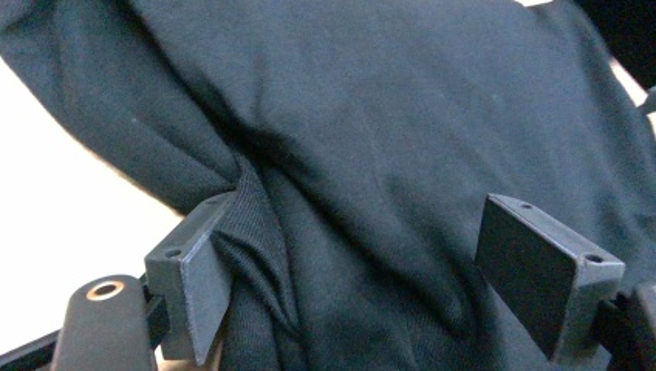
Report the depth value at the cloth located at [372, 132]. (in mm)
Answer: about 136 mm
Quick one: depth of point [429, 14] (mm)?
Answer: about 206 mm
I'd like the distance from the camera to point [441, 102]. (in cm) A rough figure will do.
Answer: about 18 cm
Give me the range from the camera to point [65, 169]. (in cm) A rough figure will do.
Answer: about 10 cm
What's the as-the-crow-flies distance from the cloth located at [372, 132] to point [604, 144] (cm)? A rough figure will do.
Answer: about 22 cm
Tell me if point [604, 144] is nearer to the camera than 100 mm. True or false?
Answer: false
